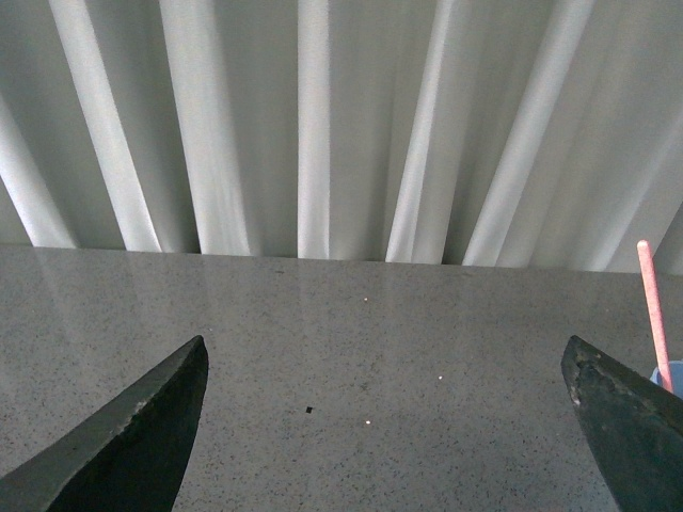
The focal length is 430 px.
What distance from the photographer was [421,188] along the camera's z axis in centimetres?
57.1

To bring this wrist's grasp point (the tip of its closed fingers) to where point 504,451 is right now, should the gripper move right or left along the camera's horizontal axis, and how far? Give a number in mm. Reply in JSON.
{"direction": "right", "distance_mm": 138}

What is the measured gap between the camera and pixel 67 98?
553mm

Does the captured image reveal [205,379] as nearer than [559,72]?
Yes

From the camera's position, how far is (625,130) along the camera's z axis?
53.8 cm

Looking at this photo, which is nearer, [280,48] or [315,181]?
[280,48]

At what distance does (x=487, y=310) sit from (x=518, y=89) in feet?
0.914

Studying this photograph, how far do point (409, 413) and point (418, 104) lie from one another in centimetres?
35.4

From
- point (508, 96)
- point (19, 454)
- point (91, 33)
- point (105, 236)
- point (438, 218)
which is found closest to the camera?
point (19, 454)

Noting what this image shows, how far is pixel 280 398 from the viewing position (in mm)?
427

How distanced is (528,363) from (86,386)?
475 millimetres

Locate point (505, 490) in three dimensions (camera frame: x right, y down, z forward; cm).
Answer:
(13.7, 18.9, 35.1)

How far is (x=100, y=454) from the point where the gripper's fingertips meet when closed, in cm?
6.0

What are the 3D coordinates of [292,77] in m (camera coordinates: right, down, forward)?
(-0.060, -0.231, 0.530)

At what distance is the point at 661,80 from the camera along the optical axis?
498 mm

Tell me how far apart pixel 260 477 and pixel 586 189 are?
55.5 cm

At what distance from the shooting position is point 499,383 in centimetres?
45.1

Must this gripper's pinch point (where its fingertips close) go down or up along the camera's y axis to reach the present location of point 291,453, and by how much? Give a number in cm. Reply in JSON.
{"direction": "down", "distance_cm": 14.8}

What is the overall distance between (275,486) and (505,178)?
0.449 meters

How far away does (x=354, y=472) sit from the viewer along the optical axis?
1.184ft

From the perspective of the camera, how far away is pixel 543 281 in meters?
0.622

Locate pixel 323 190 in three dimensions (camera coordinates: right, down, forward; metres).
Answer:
(-0.023, -0.098, 0.580)

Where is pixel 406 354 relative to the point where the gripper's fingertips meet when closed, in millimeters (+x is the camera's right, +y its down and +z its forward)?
(65, 83, 383)

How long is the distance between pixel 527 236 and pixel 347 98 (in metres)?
0.327

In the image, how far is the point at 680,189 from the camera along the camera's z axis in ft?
1.841

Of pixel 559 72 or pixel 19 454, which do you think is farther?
pixel 559 72

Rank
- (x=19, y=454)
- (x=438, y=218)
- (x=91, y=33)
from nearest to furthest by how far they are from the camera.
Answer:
1. (x=19, y=454)
2. (x=91, y=33)
3. (x=438, y=218)
